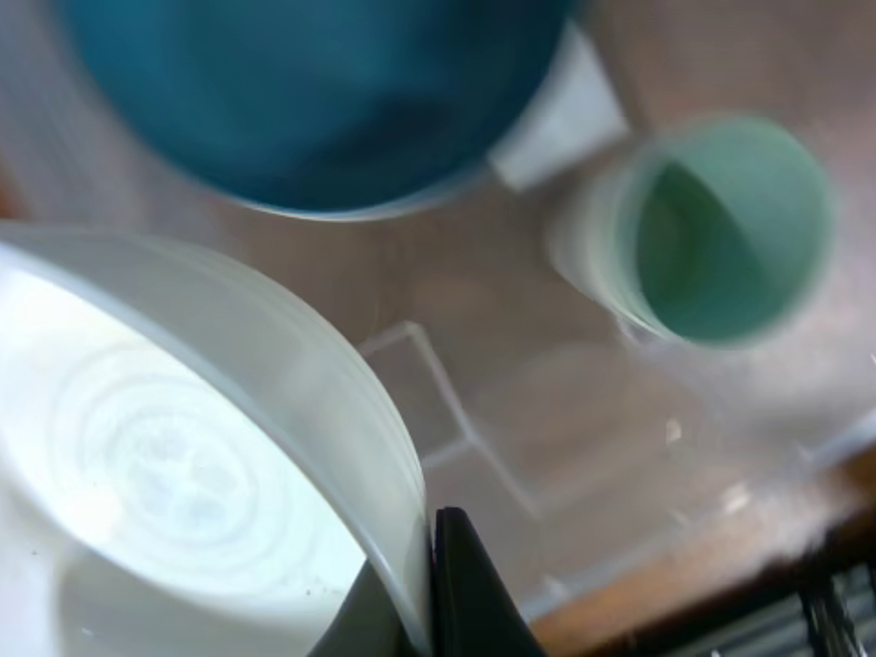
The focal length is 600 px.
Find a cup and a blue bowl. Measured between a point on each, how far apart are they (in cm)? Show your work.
Cup: pixel (690, 239), depth ≈ 28.0 cm
Blue bowl: pixel (329, 103), depth ≈ 28.1 cm
Offset in the image plane ≈ 18.3 cm
Depth offset = 28.1 − 28.0 = 0.1 cm
Straight-line distance = √(offset in the image plane² + depth offset²) = √(18.3² + 0.1²) = 18.3 cm
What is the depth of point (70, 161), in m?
0.295
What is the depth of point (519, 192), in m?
0.320
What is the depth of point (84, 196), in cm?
29.8
